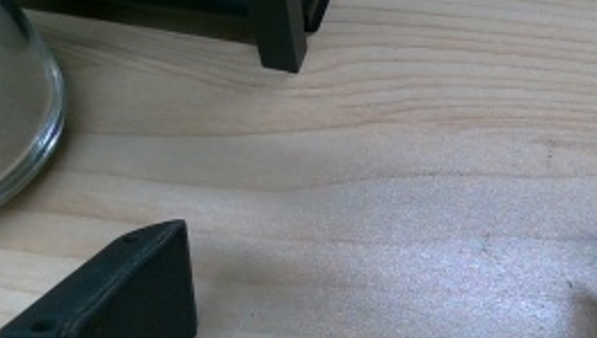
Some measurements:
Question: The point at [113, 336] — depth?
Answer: 2.8 in.

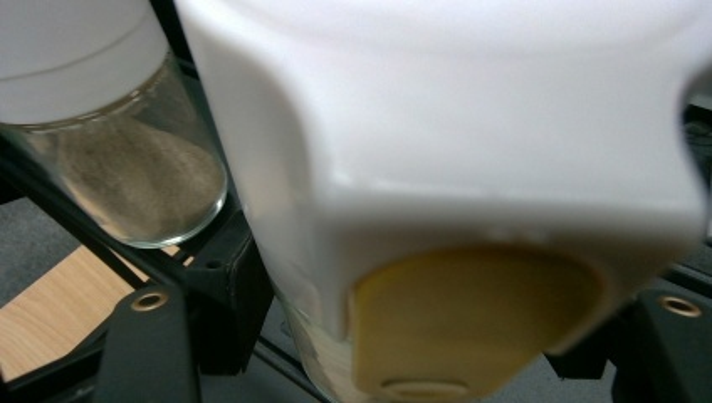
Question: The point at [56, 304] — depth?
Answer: 18.6 in.

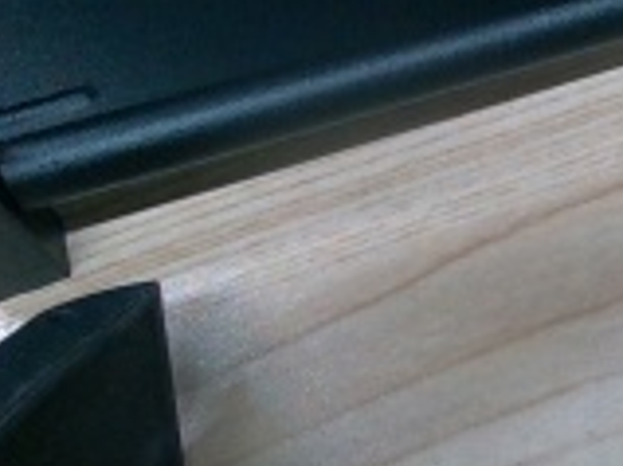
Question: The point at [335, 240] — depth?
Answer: 5.1 in.

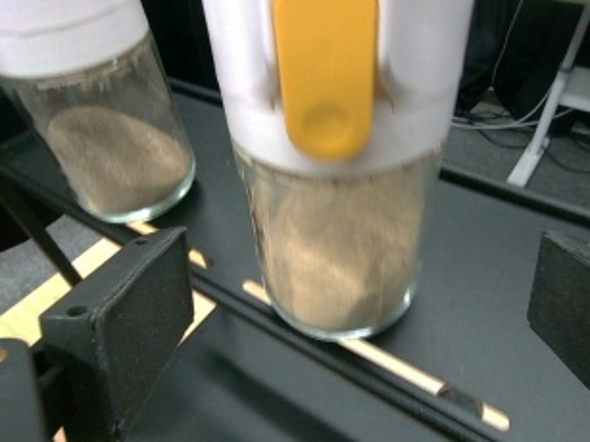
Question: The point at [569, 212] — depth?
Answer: 7.1 in.

